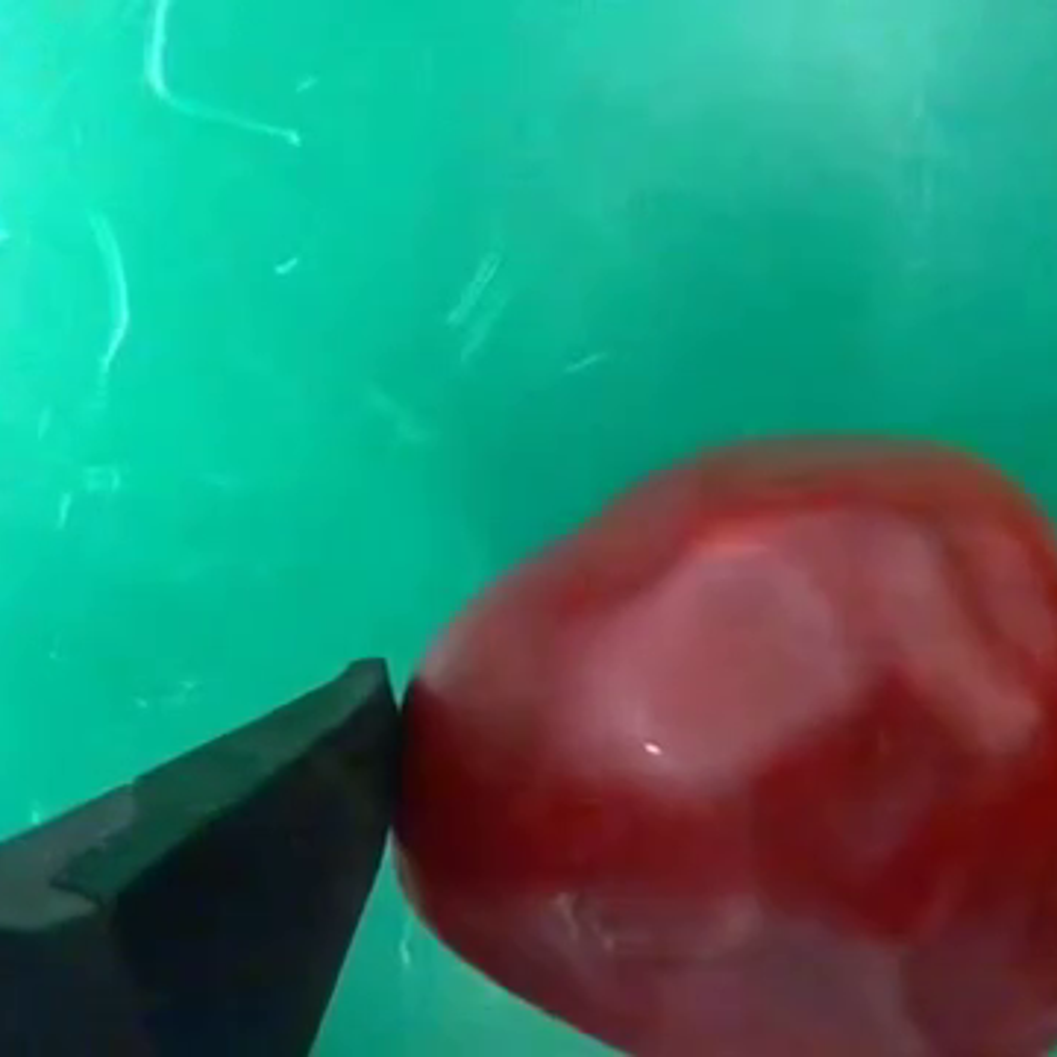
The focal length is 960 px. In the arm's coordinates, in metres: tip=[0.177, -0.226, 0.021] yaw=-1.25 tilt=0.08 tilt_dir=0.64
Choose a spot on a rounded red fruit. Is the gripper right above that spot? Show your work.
Rounded red fruit: pixel (756, 747)
Going straight down, the gripper lands at: (745, 703)
Gap right in the image ≈ -0.001 m
Gap up in the image ≈ 0.008 m, ignoring height (the point only appears below the landing spot because of the viewpoint)
Image right, in the arm's axes = (cos(yaw), sin(yaw)) = (cos(-1.25), sin(-1.25)) = (0.315, -0.949)
Image up, in the arm's axes = (-sin(yaw), cos(yaw)) = (0.949, 0.315)
Move = gap right × image right + gap up × image up = -0.001 × (0.315, -0.949) + 0.008 × (0.949, 0.315) = (0.007, 0.003) m
Goal = tip + move = (0.177, -0.226) + (0.007, 0.003) = (0.184, -0.223) m
Distance to move = √(0.007² + 0.003²) = 0.008 m
Lined up (within 0.02 m)? 0.008 < 0.02, so yes
